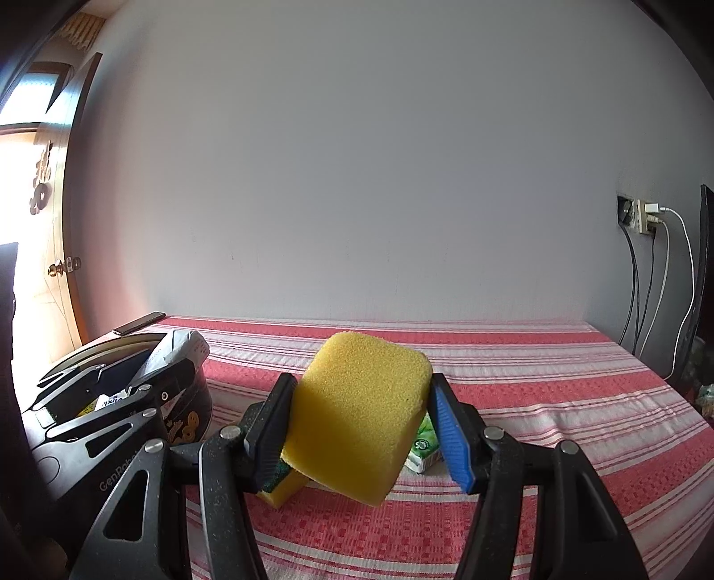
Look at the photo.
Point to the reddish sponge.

I can't tell, because I don't see any reddish sponge.

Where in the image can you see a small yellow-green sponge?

<280, 486>

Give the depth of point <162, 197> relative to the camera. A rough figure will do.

roughly 531 millimetres

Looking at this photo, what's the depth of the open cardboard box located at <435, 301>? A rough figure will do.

I'd need a view that shows the open cardboard box, and this one doesn't.

